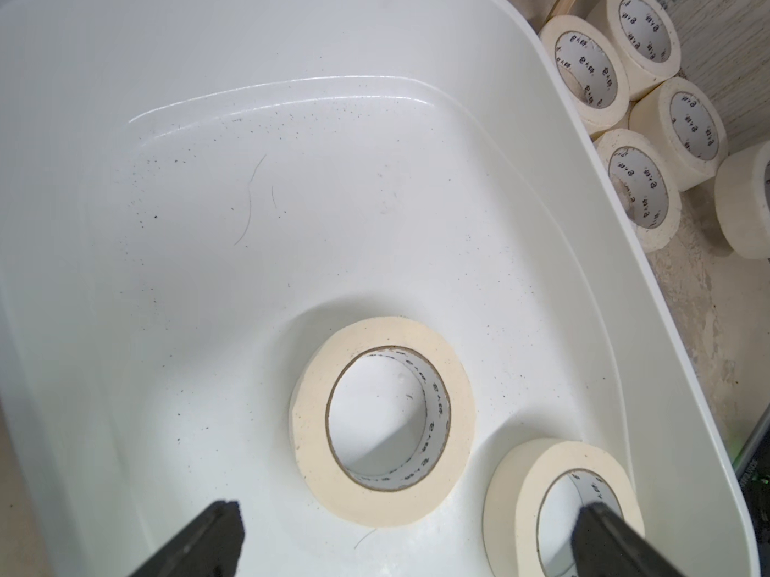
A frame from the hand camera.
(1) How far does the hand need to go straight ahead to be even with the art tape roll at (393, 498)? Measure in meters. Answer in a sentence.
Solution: The remaining forward travel before the fingers are even with the art tape roll at (393, 498) is 0.080 meters.
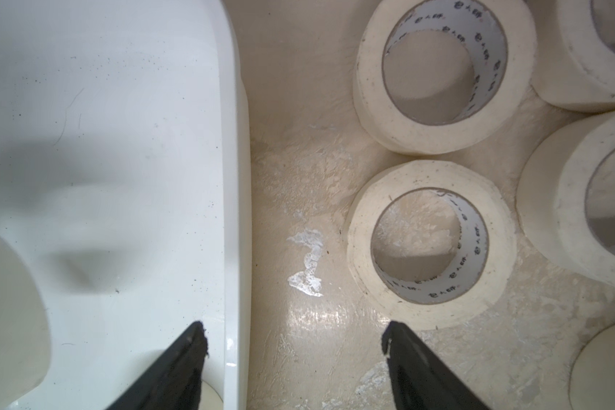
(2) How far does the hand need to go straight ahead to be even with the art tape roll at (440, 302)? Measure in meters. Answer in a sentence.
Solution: The remaining forward travel before the fingers are even with the art tape roll at (440, 302) is 0.068 meters.
